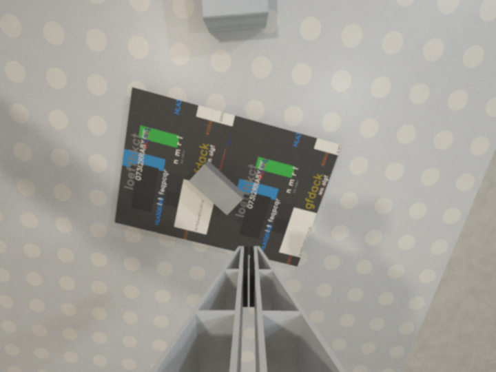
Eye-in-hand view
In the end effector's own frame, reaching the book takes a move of 0.006 m left, 0.041 m up and 0.126 m forward.
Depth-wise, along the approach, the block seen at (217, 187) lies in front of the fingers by 0.105 m.
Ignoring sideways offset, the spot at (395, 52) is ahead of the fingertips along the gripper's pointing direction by 0.135 m.
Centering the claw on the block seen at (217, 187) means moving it 0.030 m left and 0.013 m up.
